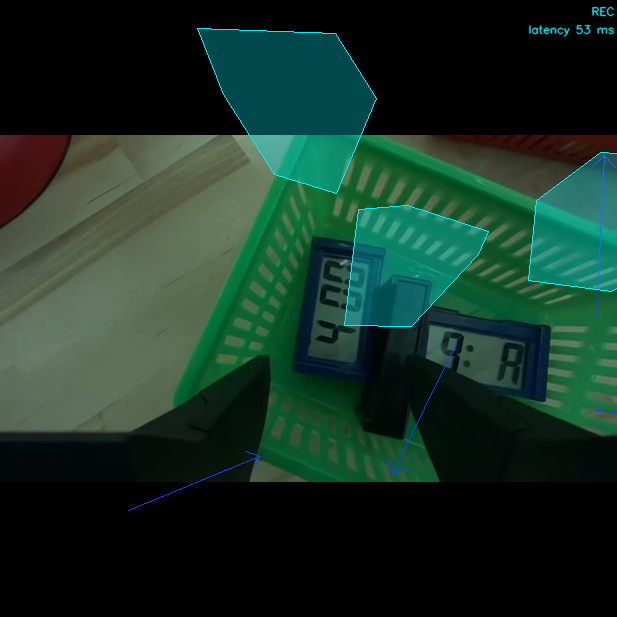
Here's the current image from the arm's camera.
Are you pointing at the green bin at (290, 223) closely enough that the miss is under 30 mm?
no
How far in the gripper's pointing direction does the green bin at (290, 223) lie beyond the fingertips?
Close to 27 mm.
